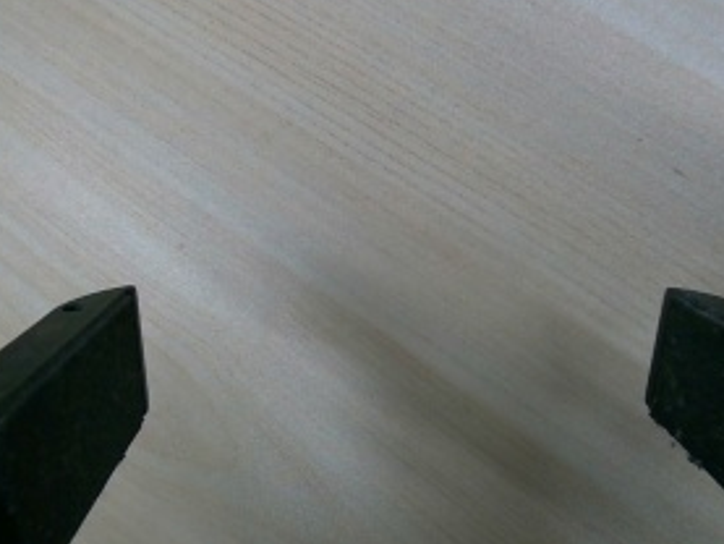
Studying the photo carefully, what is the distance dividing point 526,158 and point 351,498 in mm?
87

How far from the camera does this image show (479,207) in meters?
0.12

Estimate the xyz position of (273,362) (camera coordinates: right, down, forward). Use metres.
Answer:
(-0.021, 0.022, 0.136)

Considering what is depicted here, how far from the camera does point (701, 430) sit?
82 mm

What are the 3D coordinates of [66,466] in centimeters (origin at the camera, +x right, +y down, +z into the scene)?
(-3.6, 2.4, 6.8)

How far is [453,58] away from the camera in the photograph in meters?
0.12

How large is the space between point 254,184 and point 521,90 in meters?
0.06

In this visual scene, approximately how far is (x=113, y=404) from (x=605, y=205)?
0.331ft

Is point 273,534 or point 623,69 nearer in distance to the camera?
point 623,69

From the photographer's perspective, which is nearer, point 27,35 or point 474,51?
point 474,51

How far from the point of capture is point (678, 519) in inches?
4.75

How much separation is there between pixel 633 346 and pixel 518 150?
4.8 cm

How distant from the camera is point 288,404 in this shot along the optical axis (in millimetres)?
136

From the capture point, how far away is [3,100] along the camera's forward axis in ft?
0.48

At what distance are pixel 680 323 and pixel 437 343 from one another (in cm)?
5.4

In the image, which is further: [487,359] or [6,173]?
[6,173]

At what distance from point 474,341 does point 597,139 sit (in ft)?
0.16

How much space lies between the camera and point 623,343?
0.12 metres

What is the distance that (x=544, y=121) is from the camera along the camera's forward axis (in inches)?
4.79

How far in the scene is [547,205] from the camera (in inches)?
4.82

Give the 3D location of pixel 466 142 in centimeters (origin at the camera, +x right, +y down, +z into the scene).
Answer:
(2.3, -2.8, 12.5)
